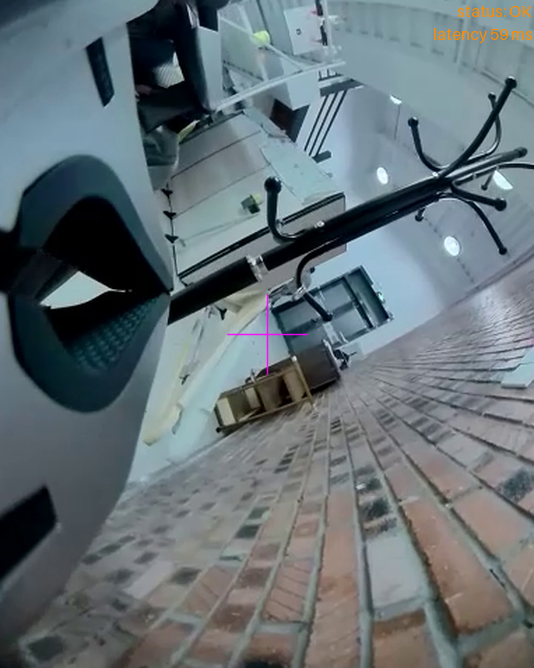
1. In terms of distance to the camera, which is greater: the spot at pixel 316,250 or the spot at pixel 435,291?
The spot at pixel 435,291
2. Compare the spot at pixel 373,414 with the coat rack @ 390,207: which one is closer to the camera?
The coat rack @ 390,207
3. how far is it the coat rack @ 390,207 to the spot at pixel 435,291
~6284 mm
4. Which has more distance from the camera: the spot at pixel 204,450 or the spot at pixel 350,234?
The spot at pixel 204,450
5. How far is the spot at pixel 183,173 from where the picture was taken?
~2330 mm
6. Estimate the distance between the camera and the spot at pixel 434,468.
~290 mm
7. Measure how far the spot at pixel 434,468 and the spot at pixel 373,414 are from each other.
~499 mm
